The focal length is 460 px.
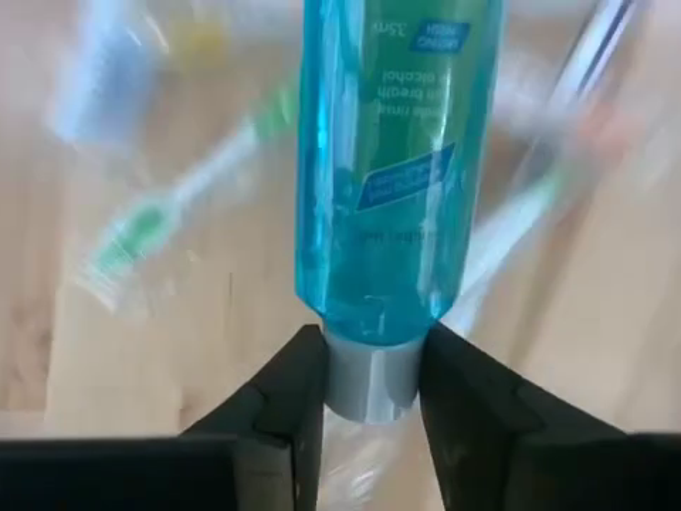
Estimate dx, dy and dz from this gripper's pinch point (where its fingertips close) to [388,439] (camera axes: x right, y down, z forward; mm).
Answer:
(13, 60, 90)

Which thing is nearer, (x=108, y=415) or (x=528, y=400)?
(x=528, y=400)

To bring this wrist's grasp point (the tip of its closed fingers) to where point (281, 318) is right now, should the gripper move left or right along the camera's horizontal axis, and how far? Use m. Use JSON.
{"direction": "left", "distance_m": 0.030}

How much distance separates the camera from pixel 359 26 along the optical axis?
71mm

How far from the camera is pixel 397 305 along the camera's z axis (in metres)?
0.084

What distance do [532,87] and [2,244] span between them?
0.192 m

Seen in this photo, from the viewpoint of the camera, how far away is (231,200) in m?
0.155

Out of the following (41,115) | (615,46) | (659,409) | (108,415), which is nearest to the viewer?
(41,115)

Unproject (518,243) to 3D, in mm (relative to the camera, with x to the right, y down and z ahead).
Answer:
(75, -5, 194)

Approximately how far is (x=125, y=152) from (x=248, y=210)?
42mm

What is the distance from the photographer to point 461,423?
75 mm

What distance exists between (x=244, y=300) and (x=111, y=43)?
91 mm

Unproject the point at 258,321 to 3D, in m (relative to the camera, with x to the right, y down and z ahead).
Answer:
(-0.030, 0.024, 0.169)

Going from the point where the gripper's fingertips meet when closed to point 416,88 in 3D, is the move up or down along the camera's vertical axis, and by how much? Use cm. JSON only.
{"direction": "up", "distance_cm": 4.6}

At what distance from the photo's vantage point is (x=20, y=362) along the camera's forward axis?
0.481ft

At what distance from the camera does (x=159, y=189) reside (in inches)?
5.80

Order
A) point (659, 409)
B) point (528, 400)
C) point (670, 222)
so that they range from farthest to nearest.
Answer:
point (659, 409) → point (670, 222) → point (528, 400)

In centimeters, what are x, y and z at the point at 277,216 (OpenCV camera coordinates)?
(-2.2, -1.4, 16.1)

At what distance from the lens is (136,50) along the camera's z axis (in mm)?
136

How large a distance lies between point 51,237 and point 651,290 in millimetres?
258

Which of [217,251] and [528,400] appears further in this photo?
[217,251]

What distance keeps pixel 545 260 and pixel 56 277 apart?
18.9 centimetres

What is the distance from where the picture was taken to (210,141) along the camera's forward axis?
0.487 ft

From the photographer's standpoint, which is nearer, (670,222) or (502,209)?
(502,209)

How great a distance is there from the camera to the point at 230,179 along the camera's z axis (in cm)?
15.3

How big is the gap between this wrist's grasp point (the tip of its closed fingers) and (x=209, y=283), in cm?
7.4

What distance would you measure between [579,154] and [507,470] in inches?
6.63
